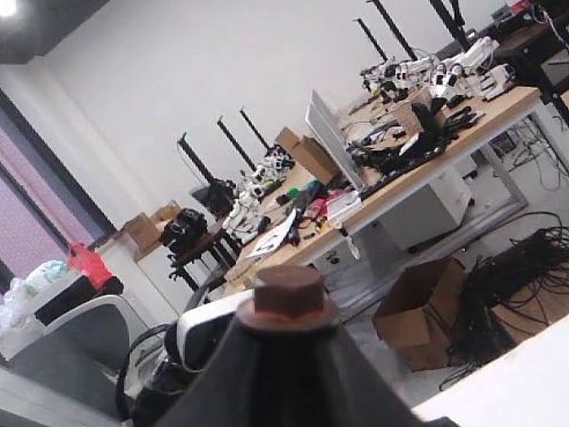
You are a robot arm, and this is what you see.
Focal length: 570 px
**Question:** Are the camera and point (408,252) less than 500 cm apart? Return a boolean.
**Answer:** True

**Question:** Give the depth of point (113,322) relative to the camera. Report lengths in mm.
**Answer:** About 2461 mm.

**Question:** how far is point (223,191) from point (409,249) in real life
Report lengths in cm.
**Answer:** ~112.2 cm

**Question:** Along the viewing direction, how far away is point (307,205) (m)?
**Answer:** Its depth is about 2.195 m.

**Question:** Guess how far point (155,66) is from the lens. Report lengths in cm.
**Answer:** 505.7 cm.

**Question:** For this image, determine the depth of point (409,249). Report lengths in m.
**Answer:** The depth is 3.270 m.

